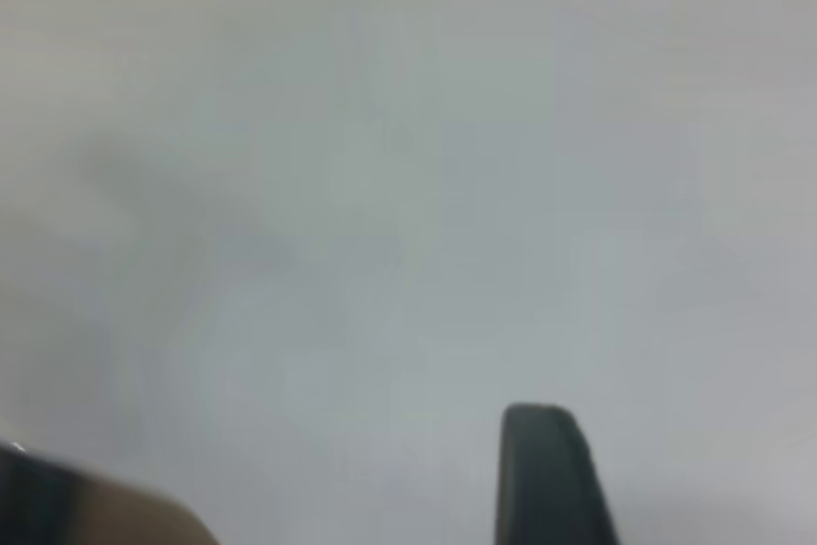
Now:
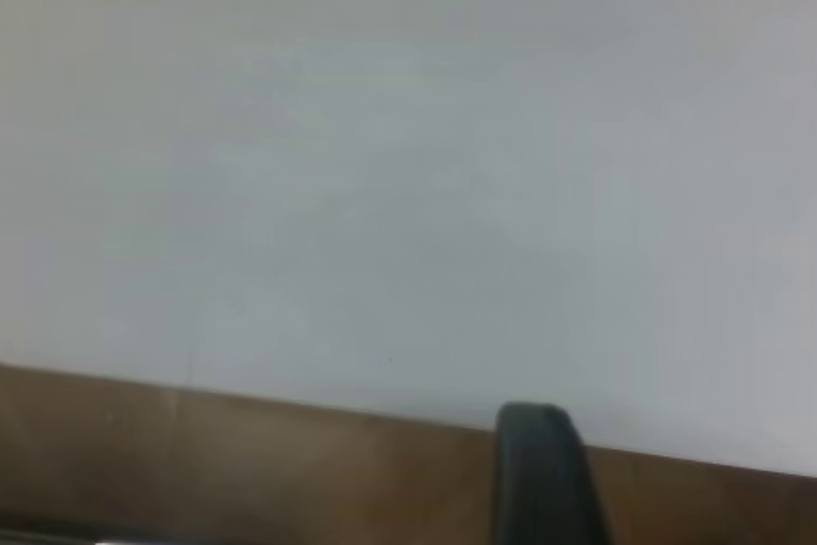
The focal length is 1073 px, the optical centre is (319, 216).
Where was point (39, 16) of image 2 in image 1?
[328, 323]
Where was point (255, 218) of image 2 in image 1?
[479, 518]
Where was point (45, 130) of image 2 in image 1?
[320, 416]
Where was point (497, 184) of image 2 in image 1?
[690, 526]
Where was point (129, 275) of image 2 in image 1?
out of view
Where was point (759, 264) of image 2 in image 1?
out of view
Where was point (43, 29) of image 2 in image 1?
[329, 333]
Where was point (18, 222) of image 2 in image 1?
[291, 488]
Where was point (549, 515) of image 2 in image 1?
on the gripper
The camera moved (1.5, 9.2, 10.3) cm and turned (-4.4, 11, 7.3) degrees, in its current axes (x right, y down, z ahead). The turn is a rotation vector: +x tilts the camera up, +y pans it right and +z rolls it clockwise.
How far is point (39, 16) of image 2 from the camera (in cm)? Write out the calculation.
Same point in image 1: (328, 323)
Lens distortion: small
With the camera's turn undone = (328, 323) rotated by (4.4, -11, -7.3) degrees = (129, 252)
Shift in y = 252 − 16 = 236 px
Pixels from centre = 252 − 216 = 36 px
Depth = (focal length × move down − pixels from centre × move ahead) / shift = (1073 × 9.2 − 36 × 10.3) / 236 = (9871.6 − 370.8) / 236 = 9500.8 / 236 = 40.3 cm
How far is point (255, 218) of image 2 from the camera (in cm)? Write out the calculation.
Same point in image 1: (479, 518)
Lens distortion: small
With the camera's turn undone = (479, 518) rotated by (4.4, -11, -7.3) degrees = (302, 418)
Shift in y = 418 − 218 = 200 px
Pixels from centre = 418 − 216 = 202 px
Depth = (focal length × move down − pixels from centre × move ahead) / shift = (1073 × 9.2 − 202 × 10.3) / 200 = (9871.6 − 2080.6) / 200 = 7791 / 200 = 39.0 cm
